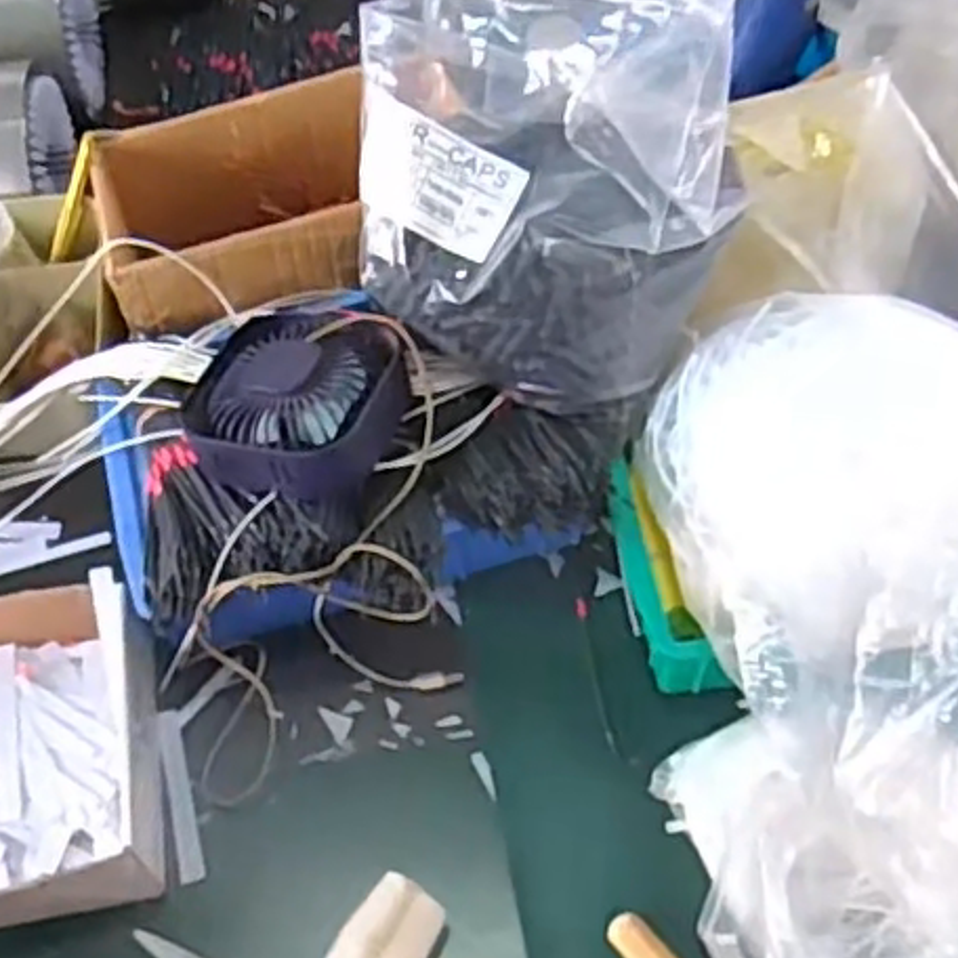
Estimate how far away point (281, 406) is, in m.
0.69
